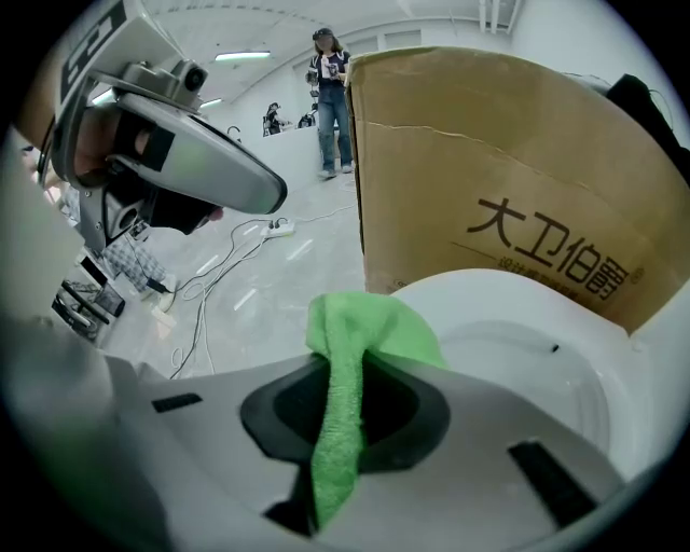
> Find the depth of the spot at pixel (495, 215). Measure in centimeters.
19.3
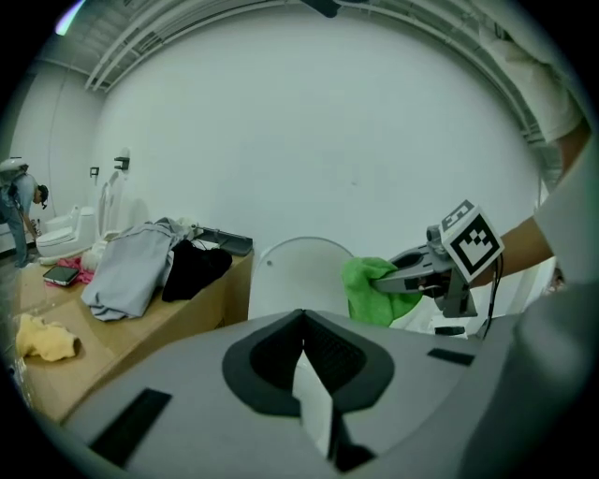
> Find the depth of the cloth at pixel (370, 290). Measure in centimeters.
20.5
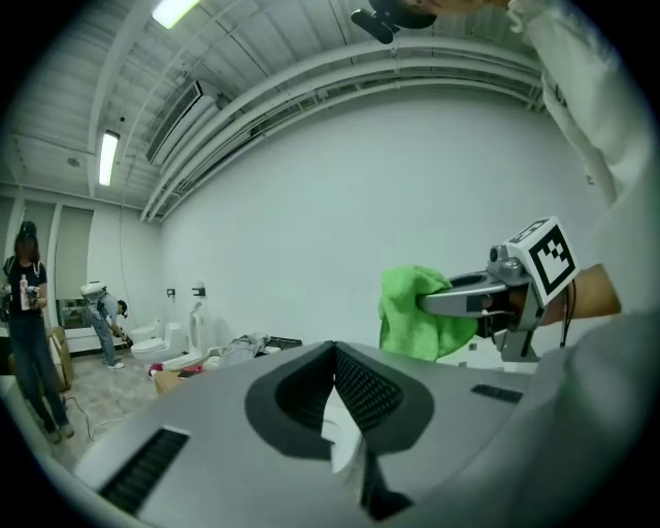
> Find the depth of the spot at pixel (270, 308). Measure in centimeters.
112.4
